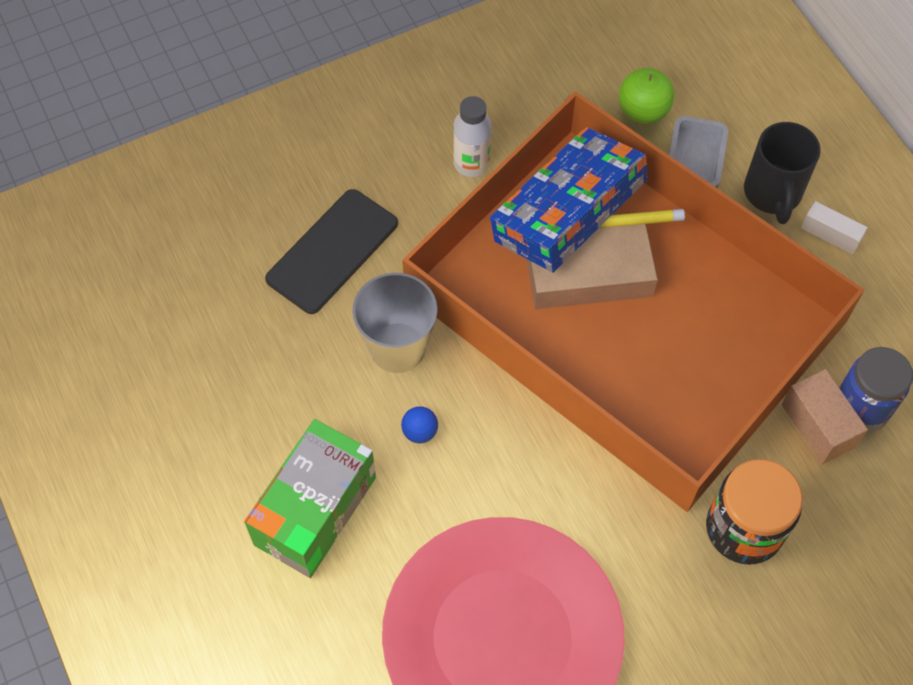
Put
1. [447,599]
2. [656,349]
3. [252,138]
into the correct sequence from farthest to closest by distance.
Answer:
[252,138]
[656,349]
[447,599]

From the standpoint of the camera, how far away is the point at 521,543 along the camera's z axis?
4.641ft

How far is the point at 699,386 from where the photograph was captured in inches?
59.33

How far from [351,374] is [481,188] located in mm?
253

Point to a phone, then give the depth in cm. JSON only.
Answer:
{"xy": [331, 251], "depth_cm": 157.6}

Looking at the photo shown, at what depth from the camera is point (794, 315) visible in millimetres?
1547

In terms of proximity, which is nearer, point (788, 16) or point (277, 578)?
point (277, 578)

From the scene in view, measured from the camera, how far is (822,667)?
137.3 cm

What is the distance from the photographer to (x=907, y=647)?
1.382 meters

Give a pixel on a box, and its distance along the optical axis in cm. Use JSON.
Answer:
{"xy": [599, 270], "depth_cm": 152.5}

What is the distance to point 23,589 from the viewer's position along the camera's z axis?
2348 millimetres

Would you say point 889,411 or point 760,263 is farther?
point 760,263

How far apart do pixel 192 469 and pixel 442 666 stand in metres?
0.340

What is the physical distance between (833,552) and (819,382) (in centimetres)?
17.9

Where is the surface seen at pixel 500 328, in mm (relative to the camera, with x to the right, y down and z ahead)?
(49, -16, 1538)

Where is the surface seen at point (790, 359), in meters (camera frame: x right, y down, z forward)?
(0.370, 0.019, 1.522)

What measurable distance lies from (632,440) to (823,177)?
1.479 ft

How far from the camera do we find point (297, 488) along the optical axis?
4.500 ft

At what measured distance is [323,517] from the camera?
1358 mm
